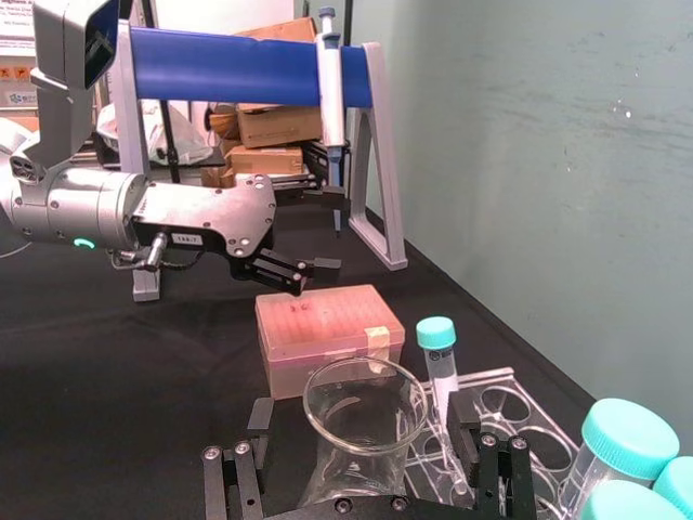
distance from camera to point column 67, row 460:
11.3 in
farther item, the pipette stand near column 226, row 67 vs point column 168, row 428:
The pipette stand near column 226, row 67
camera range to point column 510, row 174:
36.9 in
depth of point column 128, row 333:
16.3 in
